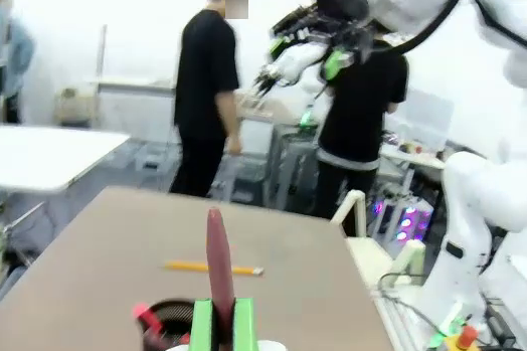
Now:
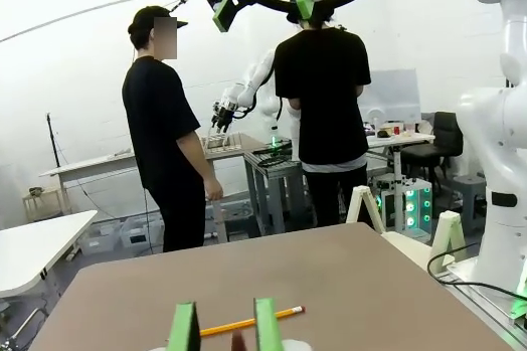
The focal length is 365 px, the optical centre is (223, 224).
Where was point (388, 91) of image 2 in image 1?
[423, 112]
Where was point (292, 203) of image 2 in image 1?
[301, 180]
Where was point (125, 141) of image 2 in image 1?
[169, 70]
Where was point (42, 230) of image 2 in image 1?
[76, 141]
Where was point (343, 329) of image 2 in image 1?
[283, 295]
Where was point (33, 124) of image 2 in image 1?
[88, 30]
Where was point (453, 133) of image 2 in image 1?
hidden
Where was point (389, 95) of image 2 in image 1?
[423, 116]
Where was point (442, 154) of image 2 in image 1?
hidden
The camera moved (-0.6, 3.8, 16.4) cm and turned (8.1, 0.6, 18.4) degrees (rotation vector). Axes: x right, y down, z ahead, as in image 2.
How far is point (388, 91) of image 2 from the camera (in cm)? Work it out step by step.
Match in image 1: (423, 112)
Lens distortion: too large to triangulate
Depth by eye ≈ 220.0 cm
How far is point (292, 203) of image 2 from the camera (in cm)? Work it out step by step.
Match in image 1: (301, 180)
Lens distortion: small
Without the rotation = (301, 180) rotated by (-8.1, -0.6, -18.4) degrees = (287, 210)
Parallax in y = 210 - 203 = 7 px, too small to triangulate
Depth by eye ≈ 289.2 cm
